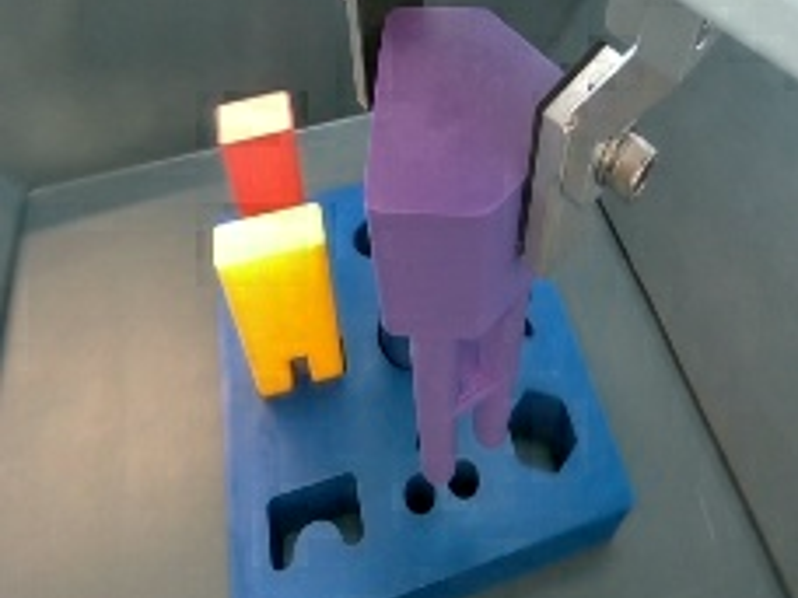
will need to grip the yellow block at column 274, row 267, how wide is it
5.2 cm
